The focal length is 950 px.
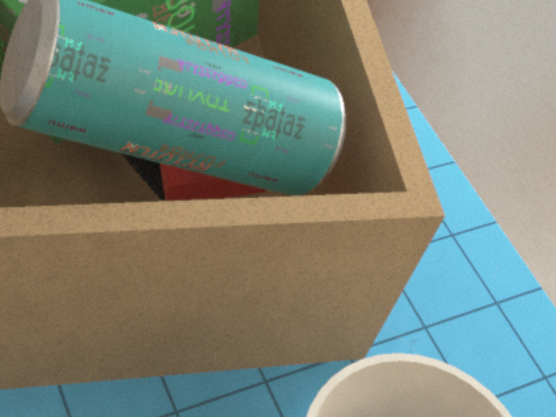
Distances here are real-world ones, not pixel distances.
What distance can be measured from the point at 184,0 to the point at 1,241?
0.162m

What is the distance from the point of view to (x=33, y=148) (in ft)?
1.643

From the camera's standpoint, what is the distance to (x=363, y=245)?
38.1 cm

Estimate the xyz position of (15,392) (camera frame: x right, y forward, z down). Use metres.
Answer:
(-0.117, 0.422, 0.082)

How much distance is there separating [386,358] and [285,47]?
243 mm

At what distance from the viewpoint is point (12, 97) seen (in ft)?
1.124

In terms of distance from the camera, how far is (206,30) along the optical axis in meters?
0.465

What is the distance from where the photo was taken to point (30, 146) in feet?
1.645

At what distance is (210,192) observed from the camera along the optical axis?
0.446 m

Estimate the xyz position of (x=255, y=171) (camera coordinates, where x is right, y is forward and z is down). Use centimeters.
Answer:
(-0.9, 38.3, -1.5)

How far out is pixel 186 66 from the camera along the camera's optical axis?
0.355m

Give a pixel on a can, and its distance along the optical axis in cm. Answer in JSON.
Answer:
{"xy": [168, 96], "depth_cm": 35.0}

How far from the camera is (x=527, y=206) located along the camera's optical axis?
4.578 ft
